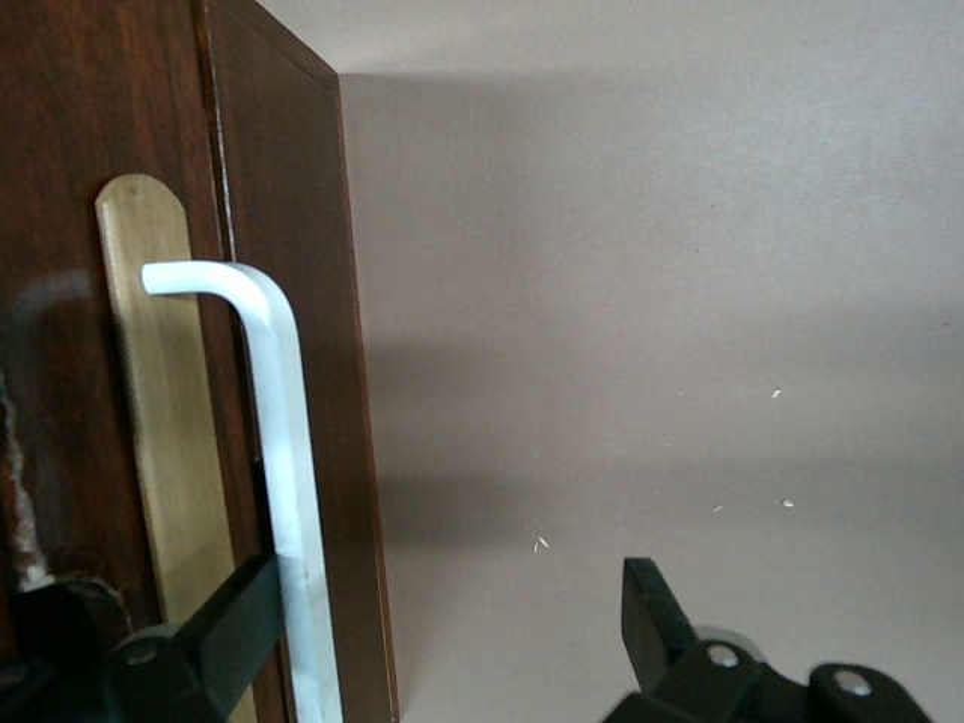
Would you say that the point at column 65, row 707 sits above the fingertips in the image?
no
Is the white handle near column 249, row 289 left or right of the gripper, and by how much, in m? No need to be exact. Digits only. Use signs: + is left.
+0.04
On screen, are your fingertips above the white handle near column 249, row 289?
no
